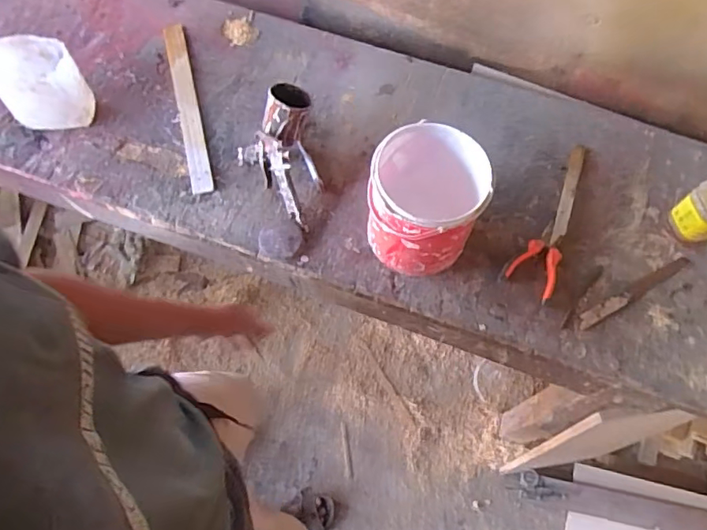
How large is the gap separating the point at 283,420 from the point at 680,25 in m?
1.371

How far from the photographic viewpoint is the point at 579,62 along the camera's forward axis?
1098 millimetres

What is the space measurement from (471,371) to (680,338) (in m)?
0.818

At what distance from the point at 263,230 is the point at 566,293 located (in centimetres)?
54.2

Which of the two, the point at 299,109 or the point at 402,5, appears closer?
the point at 299,109

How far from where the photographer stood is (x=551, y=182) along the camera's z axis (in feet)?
3.304

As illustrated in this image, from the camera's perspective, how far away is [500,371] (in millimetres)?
1649

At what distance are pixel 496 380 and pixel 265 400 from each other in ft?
2.376

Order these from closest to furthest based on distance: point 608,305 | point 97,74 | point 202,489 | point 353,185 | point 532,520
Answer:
point 202,489 < point 608,305 < point 353,185 < point 97,74 < point 532,520

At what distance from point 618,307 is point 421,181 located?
404 millimetres

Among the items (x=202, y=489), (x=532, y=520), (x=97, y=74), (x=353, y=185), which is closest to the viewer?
(x=202, y=489)

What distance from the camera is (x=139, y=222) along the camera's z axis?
988 millimetres

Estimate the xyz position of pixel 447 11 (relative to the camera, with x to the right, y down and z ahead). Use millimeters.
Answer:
(204, -550, 1130)

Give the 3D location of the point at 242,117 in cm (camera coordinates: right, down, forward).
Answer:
(-22.7, -30.2, 106.5)

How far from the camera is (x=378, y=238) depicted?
2.841ft

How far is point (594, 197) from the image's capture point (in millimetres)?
991

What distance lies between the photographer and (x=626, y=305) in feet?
2.960

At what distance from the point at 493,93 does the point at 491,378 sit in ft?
2.970

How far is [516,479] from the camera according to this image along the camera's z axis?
58.38 inches

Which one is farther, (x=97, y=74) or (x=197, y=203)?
(x=97, y=74)

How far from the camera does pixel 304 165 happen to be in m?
1.005

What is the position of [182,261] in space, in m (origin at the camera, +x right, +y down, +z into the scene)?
(-0.580, -0.012, 1.768)

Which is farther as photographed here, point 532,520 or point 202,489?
point 532,520
